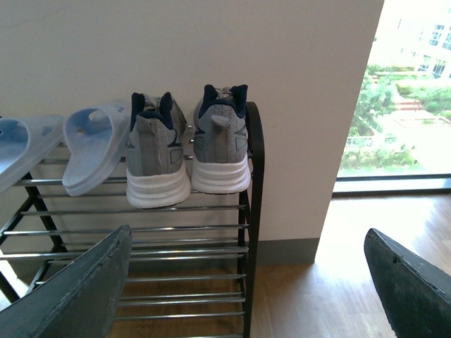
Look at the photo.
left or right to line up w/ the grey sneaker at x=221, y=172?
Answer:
left
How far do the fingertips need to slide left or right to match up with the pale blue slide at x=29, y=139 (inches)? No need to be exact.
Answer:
left: 11
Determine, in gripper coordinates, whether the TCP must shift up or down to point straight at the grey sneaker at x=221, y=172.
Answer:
down
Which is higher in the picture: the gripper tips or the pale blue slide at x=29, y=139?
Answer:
the pale blue slide at x=29, y=139
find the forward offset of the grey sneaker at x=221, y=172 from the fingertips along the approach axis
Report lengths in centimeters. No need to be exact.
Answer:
22
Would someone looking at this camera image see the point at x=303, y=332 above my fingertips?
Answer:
no
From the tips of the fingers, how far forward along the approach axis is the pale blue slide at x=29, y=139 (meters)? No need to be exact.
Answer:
0.29
